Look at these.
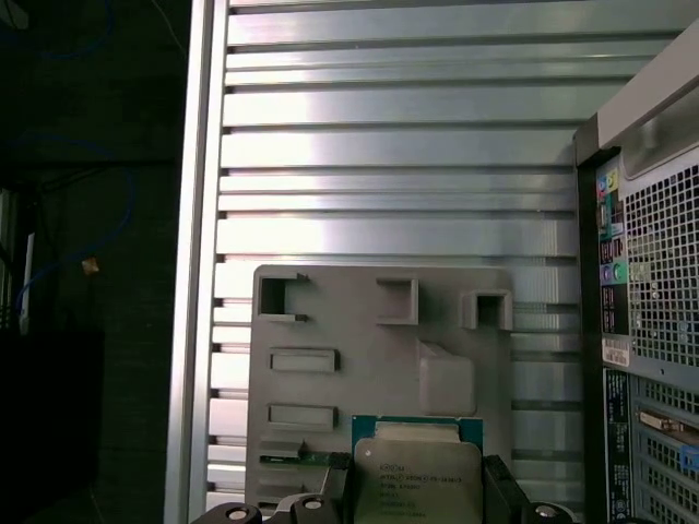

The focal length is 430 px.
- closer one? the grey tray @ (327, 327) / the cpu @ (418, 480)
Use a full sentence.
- In the depth comparison of the grey tray @ (327, 327) and the cpu @ (418, 480), the closer one is the cpu.
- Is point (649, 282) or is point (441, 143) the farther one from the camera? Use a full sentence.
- In this photo, of point (649, 282) and point (441, 143), the more distant one is point (441, 143).
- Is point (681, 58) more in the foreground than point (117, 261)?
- Yes
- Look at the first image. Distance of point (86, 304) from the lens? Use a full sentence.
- The range from the camera to point (86, 304) is 49.2 inches.
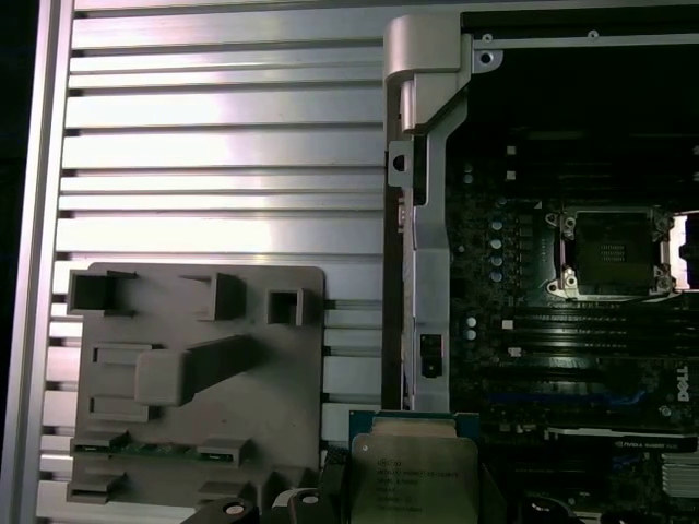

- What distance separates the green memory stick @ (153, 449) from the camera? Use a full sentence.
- The estimated depth of the green memory stick @ (153, 449) from the camera is 14.1 inches.
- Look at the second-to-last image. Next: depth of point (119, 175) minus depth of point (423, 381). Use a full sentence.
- The additional distance from the camera to point (119, 175), beyond point (423, 381), is 41.5 inches.
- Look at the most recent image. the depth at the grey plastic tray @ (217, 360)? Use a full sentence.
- The distance from the camera to the grey plastic tray @ (217, 360) is 11.8 inches.
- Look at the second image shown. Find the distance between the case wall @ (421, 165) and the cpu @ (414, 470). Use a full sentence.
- The case wall @ (421, 165) and the cpu @ (414, 470) sit about 5.9 inches from each other.
